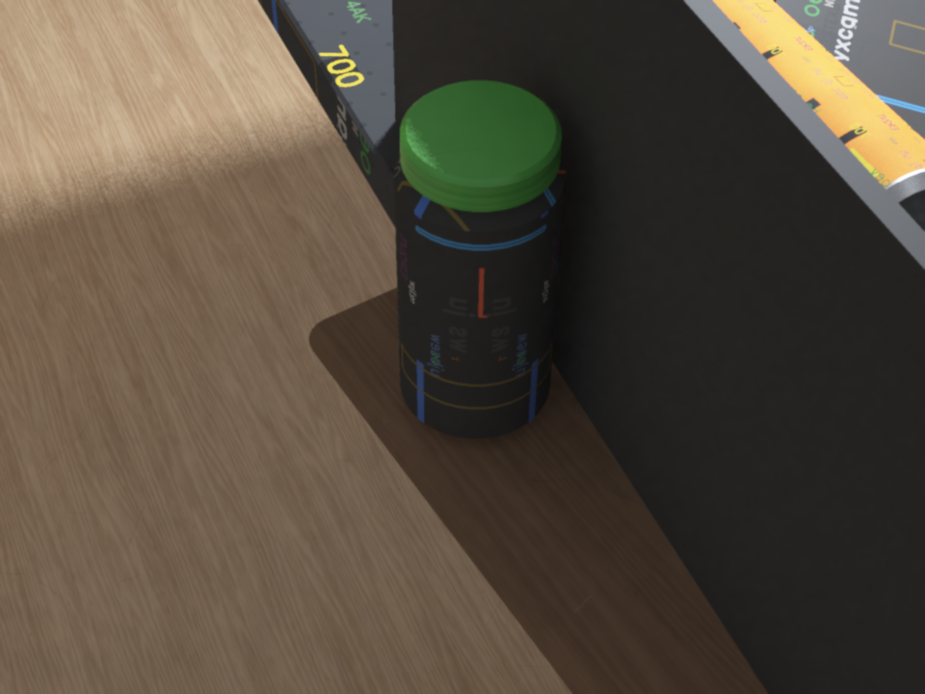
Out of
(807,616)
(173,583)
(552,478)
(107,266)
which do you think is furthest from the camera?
(107,266)

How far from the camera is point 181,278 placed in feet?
6.380

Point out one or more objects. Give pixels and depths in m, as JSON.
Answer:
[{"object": "jar", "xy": [478, 255], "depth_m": 0.563}]

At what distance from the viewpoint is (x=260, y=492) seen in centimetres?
173.4

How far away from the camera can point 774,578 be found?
1.759ft

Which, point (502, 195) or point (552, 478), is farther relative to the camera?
point (552, 478)

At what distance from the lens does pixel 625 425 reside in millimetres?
618

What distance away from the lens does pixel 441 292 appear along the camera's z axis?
0.581 meters

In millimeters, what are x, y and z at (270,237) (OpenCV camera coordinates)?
(-234, -133, 1992)

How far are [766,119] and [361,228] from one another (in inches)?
61.82

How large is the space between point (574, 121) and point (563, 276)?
7.7cm

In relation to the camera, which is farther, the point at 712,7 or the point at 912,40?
the point at 912,40

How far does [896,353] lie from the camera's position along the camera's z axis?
0.424m

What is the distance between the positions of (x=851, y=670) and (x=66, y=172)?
1.712 m

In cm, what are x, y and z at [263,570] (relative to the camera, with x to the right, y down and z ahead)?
(-20.3, 22.7, 166.8)

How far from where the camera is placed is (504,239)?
0.558 m

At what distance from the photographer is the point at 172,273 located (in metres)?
1.950

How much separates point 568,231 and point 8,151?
1.618m
